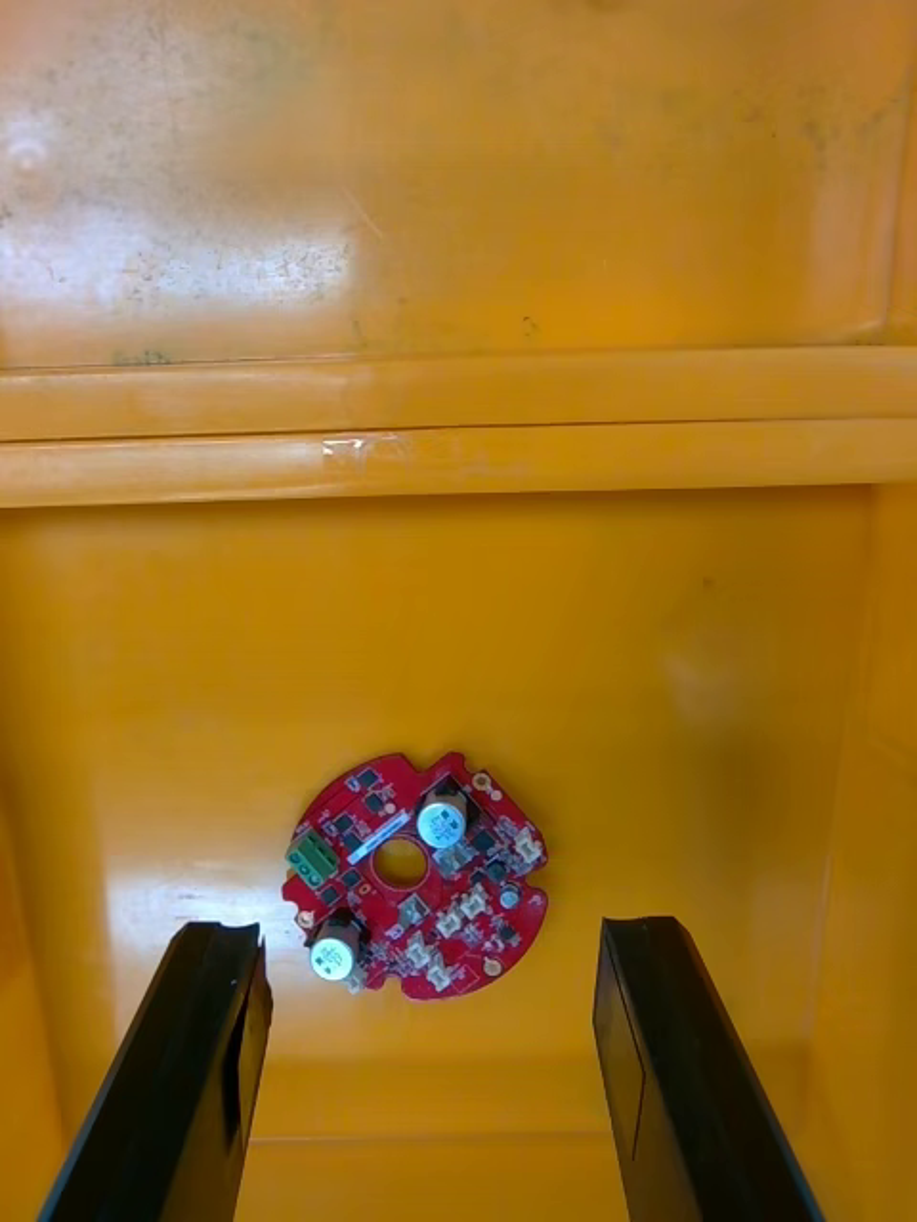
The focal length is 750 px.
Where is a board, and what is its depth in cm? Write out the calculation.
Position in the image: (415, 873)
Edge pixels: (328, 789), (509, 970)
Size in the image = √((509 - 328)² + (970 - 789)²) = 256 px
Real size ≈ 9.1 cm
Depth = focal length · real size / size in the image = 750 · 9.1 / 256 = 26.7 cm
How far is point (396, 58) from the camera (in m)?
0.209
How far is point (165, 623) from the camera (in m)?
0.250
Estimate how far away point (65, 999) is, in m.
0.287
